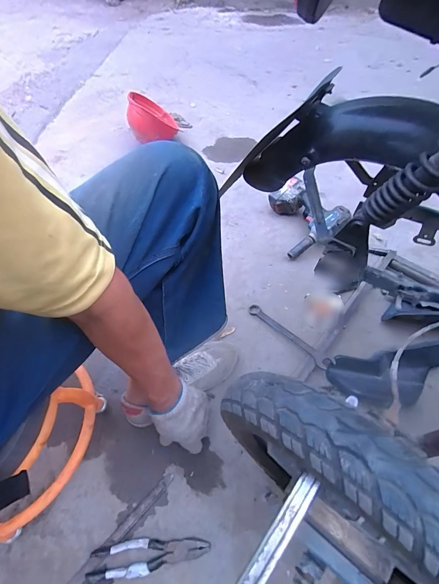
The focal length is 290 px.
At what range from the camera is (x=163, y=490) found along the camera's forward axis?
54.4 centimetres

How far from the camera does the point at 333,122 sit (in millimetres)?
409

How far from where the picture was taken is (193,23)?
1.947 m

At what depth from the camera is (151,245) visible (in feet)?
1.243

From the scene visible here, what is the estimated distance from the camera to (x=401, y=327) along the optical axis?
674 mm

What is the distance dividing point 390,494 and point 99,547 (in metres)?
0.531

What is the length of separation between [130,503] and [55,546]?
136mm

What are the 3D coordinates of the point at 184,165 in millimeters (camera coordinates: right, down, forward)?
(-43, -158, 365)

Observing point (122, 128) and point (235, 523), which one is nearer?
point (235, 523)

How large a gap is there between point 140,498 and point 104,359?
0.952 feet

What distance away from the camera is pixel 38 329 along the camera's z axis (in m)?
0.350

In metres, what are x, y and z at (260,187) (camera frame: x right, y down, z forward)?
(0.072, -0.185, 0.518)

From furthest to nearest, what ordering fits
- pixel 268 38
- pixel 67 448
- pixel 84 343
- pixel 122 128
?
pixel 268 38
pixel 122 128
pixel 67 448
pixel 84 343

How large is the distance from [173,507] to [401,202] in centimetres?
60.6

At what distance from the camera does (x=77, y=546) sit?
1.655 feet

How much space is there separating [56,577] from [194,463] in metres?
0.272

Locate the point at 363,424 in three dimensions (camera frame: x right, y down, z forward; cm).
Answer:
(11.0, 10.1, 22.5)

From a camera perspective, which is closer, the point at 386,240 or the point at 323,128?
the point at 323,128

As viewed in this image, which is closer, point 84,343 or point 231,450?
point 84,343

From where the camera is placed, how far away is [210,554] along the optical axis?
0.488m

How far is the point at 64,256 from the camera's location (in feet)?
0.801

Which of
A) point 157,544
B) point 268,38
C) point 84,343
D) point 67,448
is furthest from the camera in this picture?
point 268,38

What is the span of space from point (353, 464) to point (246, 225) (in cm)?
79.6
